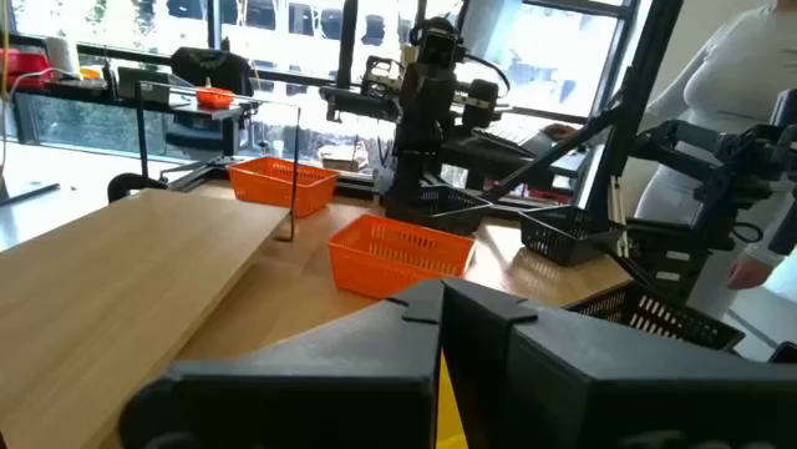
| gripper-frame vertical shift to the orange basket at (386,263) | 12.2cm down |
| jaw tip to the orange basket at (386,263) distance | 31.2cm |
